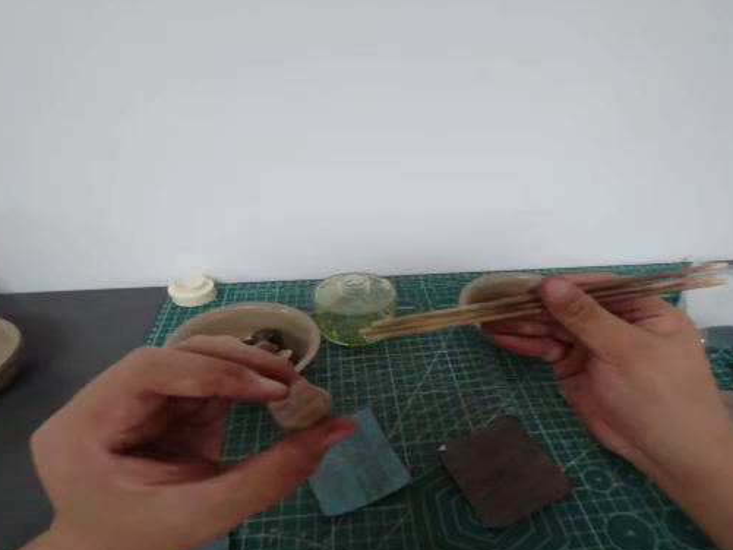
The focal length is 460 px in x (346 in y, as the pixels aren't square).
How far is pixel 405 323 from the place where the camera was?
0.782ft

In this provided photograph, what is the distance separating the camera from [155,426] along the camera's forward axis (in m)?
0.157

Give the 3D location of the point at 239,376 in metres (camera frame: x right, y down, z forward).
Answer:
(-0.041, 0.045, 0.149)

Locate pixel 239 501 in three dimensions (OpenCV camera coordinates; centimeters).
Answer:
(-4.1, 9.8, 14.5)

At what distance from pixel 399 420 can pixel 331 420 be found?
188mm

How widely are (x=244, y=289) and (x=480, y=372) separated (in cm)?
25.7

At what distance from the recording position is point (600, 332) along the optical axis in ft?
0.694

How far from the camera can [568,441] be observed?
300 mm

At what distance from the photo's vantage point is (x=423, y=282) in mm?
477

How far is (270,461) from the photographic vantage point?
0.147 metres

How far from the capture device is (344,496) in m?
0.271

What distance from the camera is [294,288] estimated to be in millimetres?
475

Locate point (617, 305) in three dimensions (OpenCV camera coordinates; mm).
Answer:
(134, 22, 232)

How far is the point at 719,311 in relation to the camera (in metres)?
0.378

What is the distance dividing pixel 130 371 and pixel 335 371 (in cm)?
23.8

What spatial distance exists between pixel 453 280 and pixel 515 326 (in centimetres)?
24.1
